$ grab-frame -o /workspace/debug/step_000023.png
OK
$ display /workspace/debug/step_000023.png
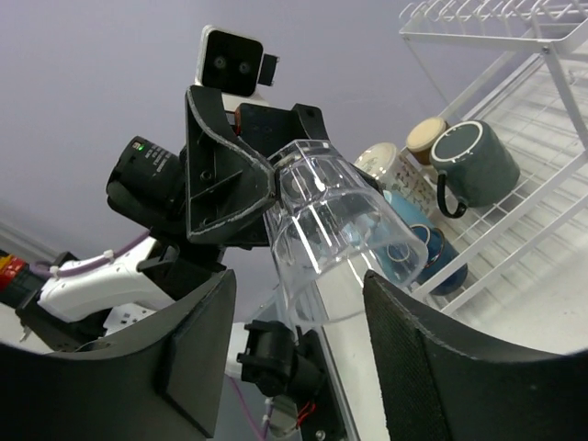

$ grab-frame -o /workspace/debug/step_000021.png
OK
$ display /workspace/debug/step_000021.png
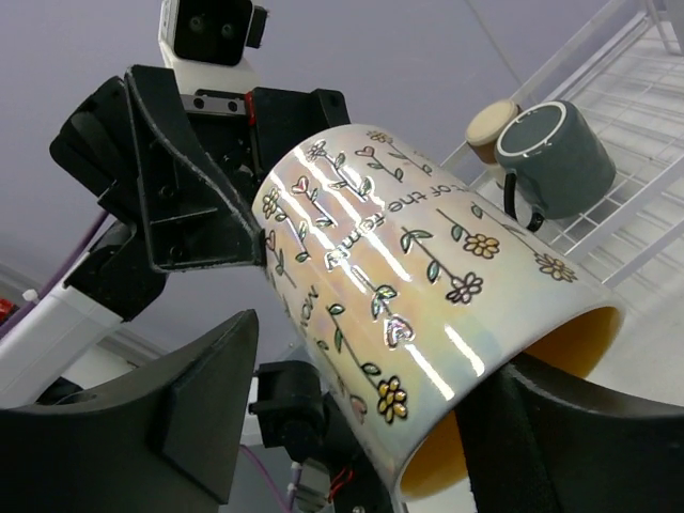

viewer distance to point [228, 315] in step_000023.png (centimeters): 13.1
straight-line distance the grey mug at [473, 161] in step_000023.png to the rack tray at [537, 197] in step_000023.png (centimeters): 9.6
